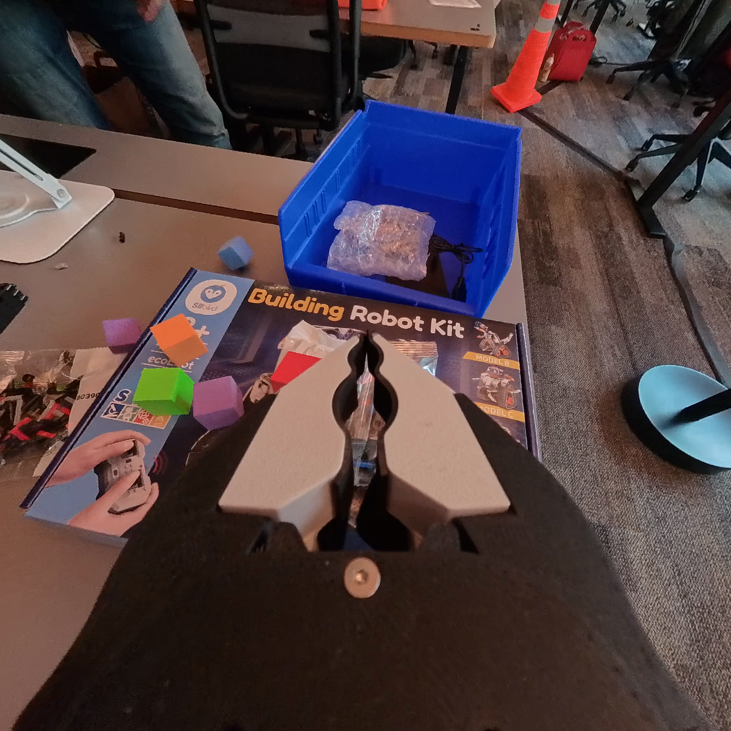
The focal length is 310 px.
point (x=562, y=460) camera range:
100.5 cm.
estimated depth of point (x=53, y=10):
69.3 cm.
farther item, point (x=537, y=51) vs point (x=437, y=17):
Point (x=537, y=51).
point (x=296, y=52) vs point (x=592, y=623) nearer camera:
Point (x=592, y=623).
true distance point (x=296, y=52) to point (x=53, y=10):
66.1 cm.
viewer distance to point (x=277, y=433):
8.1 cm.
